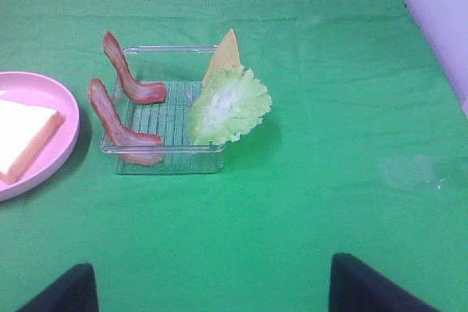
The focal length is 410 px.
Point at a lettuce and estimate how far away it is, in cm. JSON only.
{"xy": [234, 101], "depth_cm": 45.1}
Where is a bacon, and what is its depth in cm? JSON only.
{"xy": [141, 93], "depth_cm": 53.2}
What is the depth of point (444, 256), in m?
0.388
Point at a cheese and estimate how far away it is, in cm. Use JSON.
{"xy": [226, 57], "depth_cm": 49.5}
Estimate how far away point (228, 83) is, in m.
0.466
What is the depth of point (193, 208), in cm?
42.8
